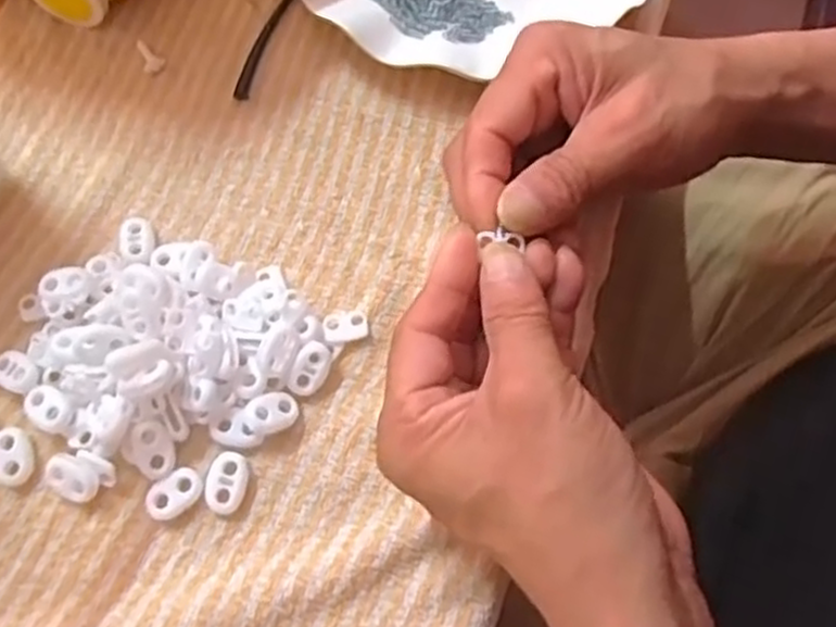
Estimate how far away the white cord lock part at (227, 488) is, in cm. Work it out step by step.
Edge pixels: (227, 451), (227, 517)
Physical size ≈ 2.6 cm
Size in pixels = 517 − 451 = 66 px
Focal length ≈ 790 px
Depth = focal length × physical size ÷ size in pixels = 790 × 2.6 ÷ 66 = 31.1 cm
